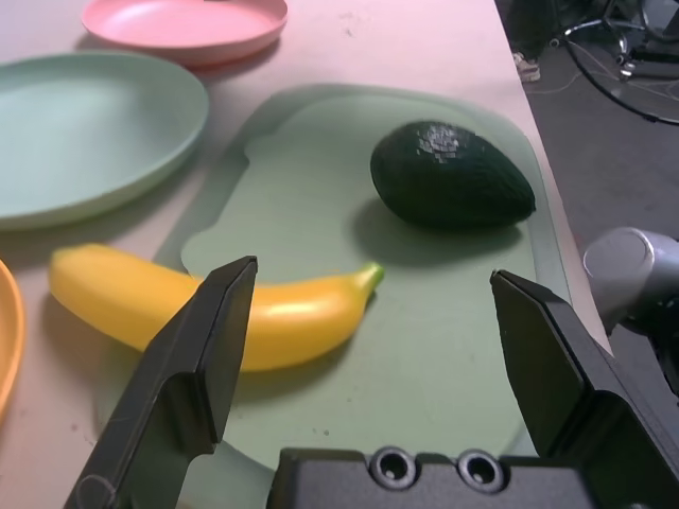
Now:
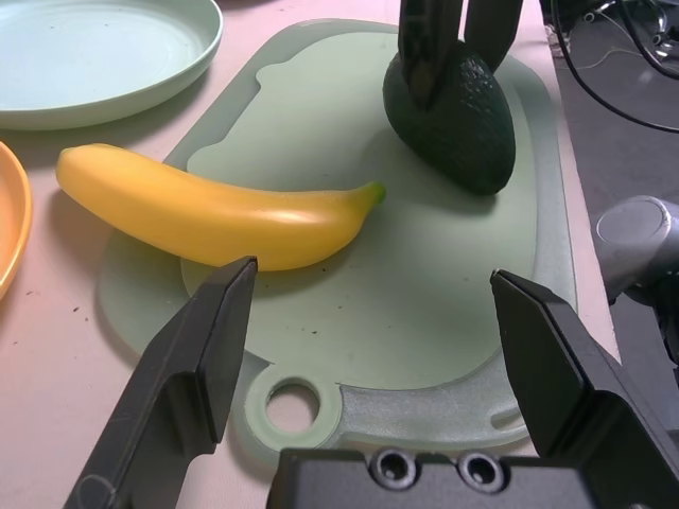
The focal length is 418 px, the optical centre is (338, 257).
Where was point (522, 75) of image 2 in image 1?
[504, 129]
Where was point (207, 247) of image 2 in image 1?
hidden
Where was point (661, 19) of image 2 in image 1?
[621, 41]
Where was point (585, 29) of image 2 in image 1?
[551, 54]
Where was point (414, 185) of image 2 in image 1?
[411, 257]
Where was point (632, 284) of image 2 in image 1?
[626, 317]
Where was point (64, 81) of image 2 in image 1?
[52, 171]
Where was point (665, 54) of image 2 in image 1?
[629, 73]
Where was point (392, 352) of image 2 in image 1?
[406, 450]
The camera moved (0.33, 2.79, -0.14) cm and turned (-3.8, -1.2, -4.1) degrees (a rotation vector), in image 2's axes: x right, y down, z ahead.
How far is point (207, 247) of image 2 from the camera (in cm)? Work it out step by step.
Same point in image 1: hidden, so can't triangulate
Depth by eye ≈ 16.8 cm
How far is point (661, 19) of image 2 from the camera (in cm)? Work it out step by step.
Same point in image 1: (621, 41)
Lens distortion: small
With the camera's turn undone = (621, 41) rotated by (3.8, 1.2, 4.1) degrees = (661, 24)
Parallax in y = 24 - 19 = 5 px, too small to triangulate
Depth by eye ≈ 199.9 cm
